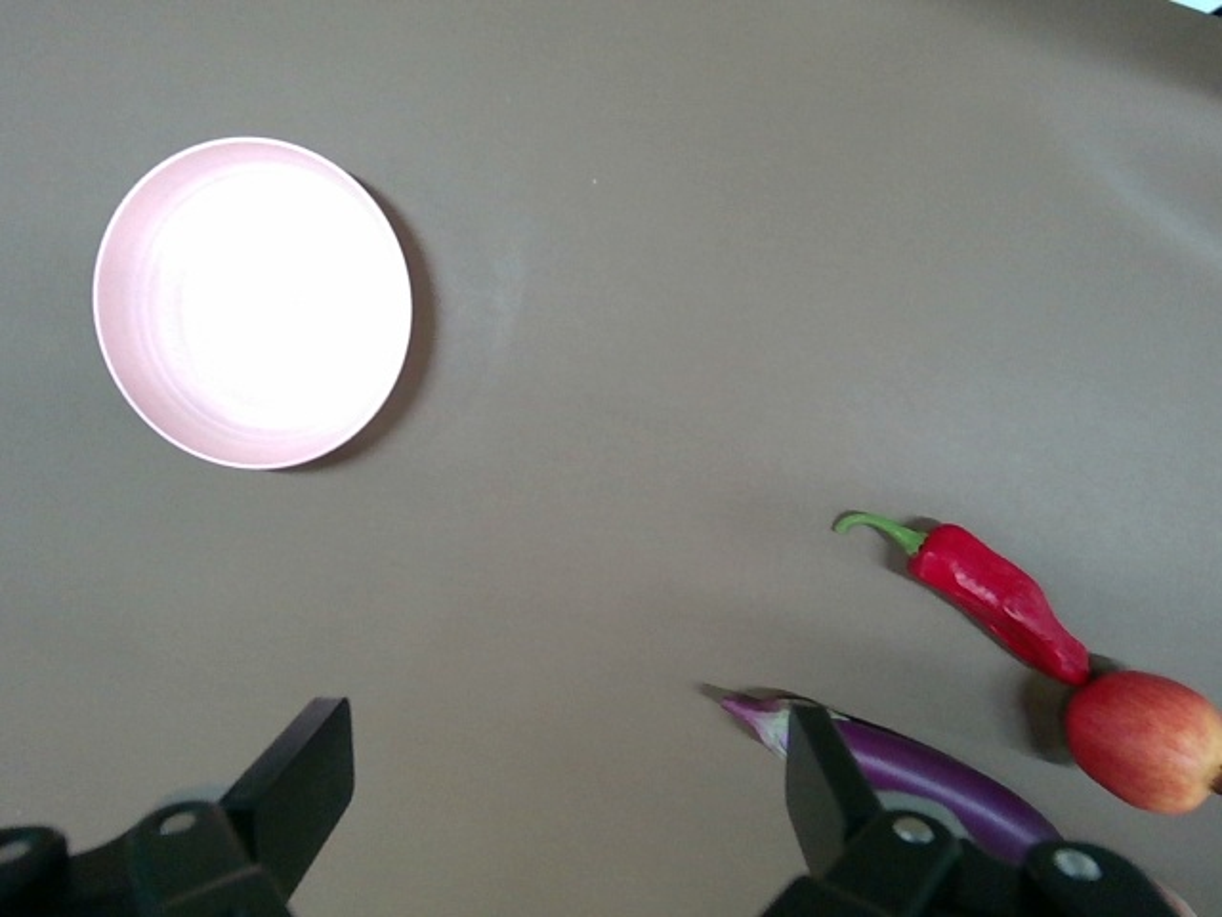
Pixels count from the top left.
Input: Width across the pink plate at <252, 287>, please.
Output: 19.8 centimeters.
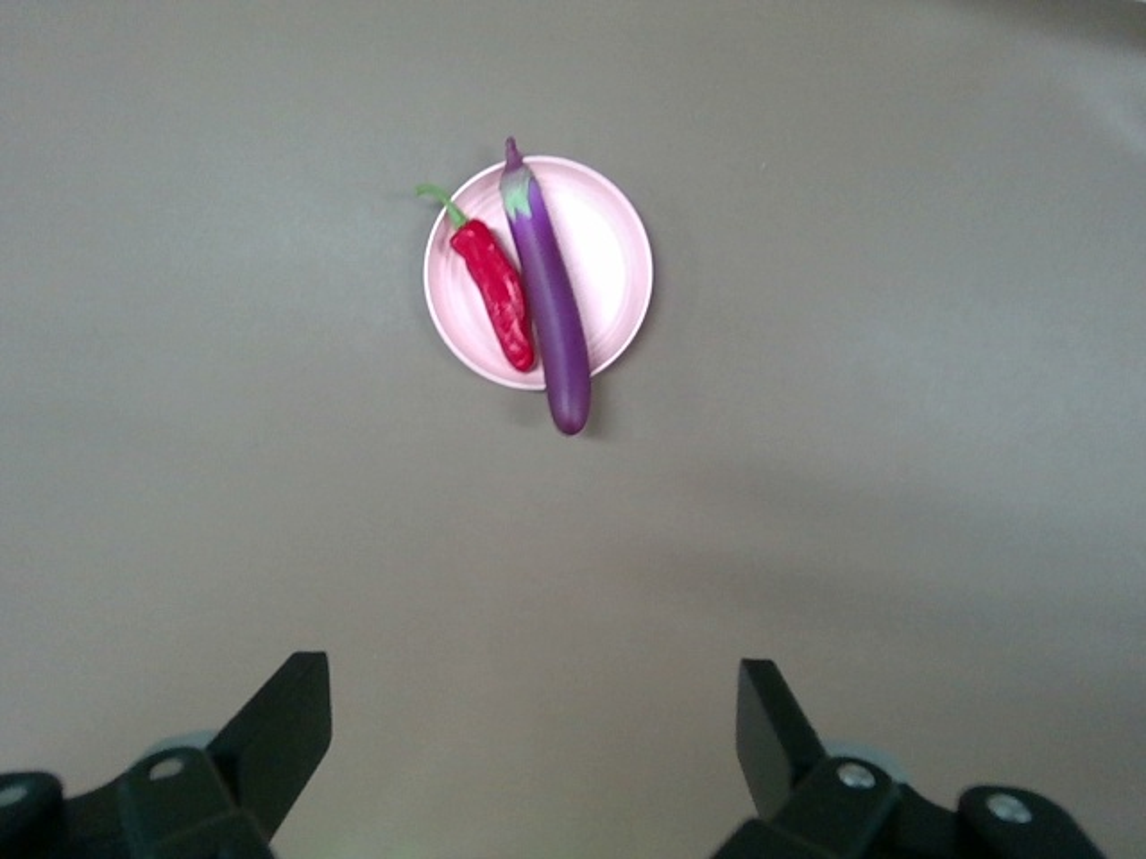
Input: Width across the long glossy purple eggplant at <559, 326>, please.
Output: 3.8 centimeters.
